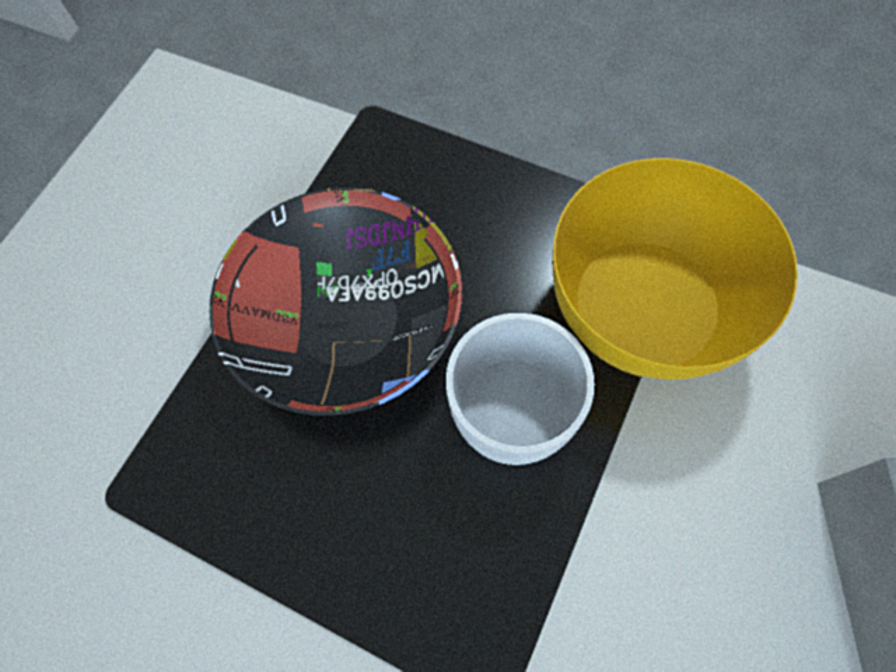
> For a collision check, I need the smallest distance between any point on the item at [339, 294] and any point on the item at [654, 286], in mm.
63 millimetres
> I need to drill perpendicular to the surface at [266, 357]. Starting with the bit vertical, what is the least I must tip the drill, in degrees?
39°
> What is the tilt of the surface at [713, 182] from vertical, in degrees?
5°
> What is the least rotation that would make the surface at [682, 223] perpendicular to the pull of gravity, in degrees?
61°
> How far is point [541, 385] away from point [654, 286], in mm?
116 millimetres
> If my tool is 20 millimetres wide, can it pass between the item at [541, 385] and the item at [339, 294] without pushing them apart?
No
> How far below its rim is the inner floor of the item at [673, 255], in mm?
70 millimetres
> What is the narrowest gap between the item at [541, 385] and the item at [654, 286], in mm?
6 millimetres
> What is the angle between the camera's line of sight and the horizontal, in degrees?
67°
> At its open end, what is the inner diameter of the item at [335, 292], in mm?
171 millimetres
